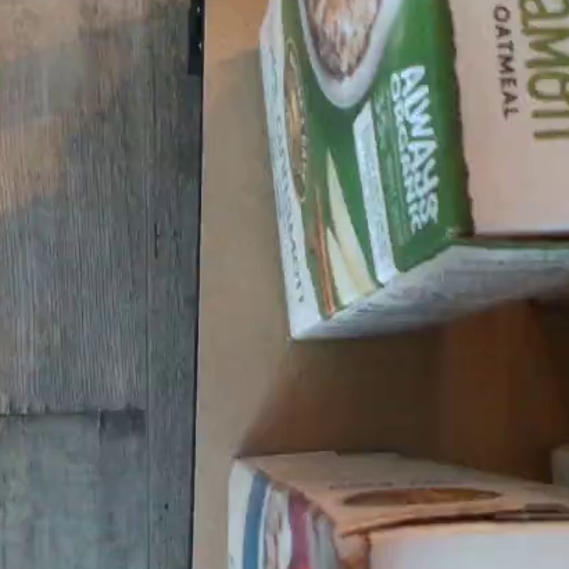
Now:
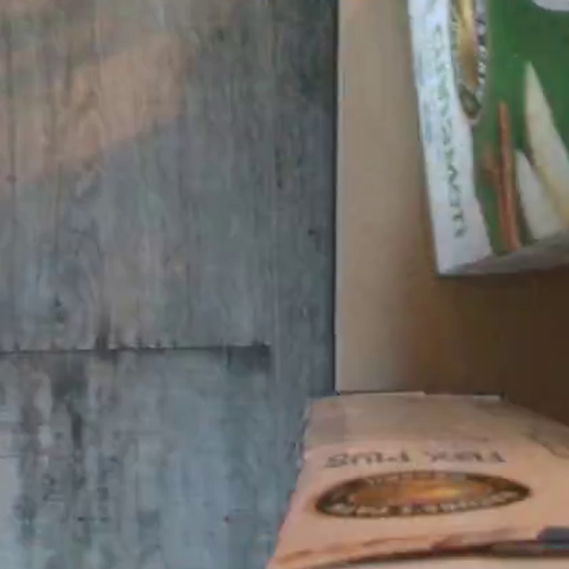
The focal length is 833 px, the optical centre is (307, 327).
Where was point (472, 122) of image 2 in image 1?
[301, 201]
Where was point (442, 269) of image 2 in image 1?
[294, 334]
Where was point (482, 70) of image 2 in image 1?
[304, 155]
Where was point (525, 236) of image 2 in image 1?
[337, 302]
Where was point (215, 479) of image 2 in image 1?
[85, 544]
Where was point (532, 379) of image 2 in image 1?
[380, 439]
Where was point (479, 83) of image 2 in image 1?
[303, 167]
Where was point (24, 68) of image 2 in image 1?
out of view
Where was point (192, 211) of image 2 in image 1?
[69, 280]
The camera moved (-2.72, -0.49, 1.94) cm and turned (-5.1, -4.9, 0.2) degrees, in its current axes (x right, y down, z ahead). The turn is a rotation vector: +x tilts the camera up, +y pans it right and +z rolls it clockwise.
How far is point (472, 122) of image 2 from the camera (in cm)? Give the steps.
Match in image 1: (301, 201)
Lens distortion: small
Corrected for the turn = (301, 201) rotated by (5.1, 4.9, -0.2) degrees = (372, 123)
Disparity in x = 372 - 472 = -100 px
Pixels from centre = 372 - 307 = 65 px
Depth = (focal length × move right - pixels from centre × move ahead) / disparity = (833 × (-2.72) - 65 × 1.94) / (-100) = (-2265.76 - 126.1) / (-100) = -2391.86 / (-100) = 23.9 cm
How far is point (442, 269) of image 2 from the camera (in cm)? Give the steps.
Match in image 1: (294, 334)
Lens distortion: small
Corrected for the turn = (294, 334) rotated by (5.1, 4.9, -0.2) degrees = (365, 260)
Disparity in x = 365 - 442 = -77 px
Pixels from centre = 365 - 307 = 58 px
Depth = (focal length × move right - pixels from centre × move ahead) / disparity = (833 × (-2.72) - 58 × 1.94) / (-77) = (-2265.76 - 112.52) / (-77) = -2378.28 / (-77) = 30.9 cm
